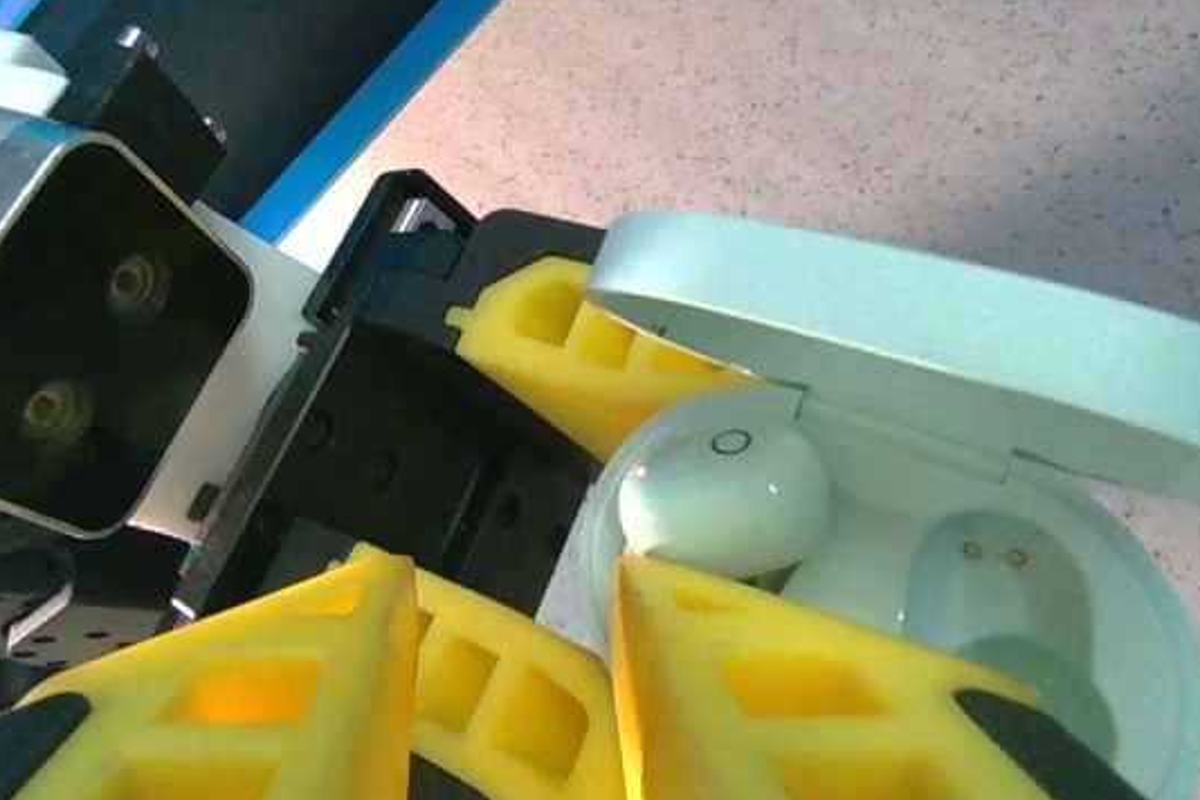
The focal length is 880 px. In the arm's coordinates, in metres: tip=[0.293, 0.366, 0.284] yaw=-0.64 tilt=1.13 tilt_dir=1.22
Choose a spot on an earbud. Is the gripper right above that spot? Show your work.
Earbud: pixel (722, 502)
Spot straight below the gripper: (582, 628)
Error right in the image ≈ 0.022 m
Error up in the image ≈ 0.009 m
Image right, in the arm's axes = (cos(yaw), sin(yaw)) = (cos(-0.64), sin(-0.64)) = (0.802, -0.597)
Image up, in the arm's axes = (-sin(yaw), cos(yaw)) = (0.597, 0.802)
Move = error right · image right + error up · image up = 0.022 · (0.802, -0.597) + 0.009 · (0.597, 0.802) = (0.023, -0.006) m
Target = tip + move = (0.293, 0.366) + (0.023, -0.006) = (0.316, 0.360) m
Distance to move = √(0.023² + (-0.006)²) = 0.024 m
Lined up (within 0.02 m)? 0.024 ≥ 0.02, so no
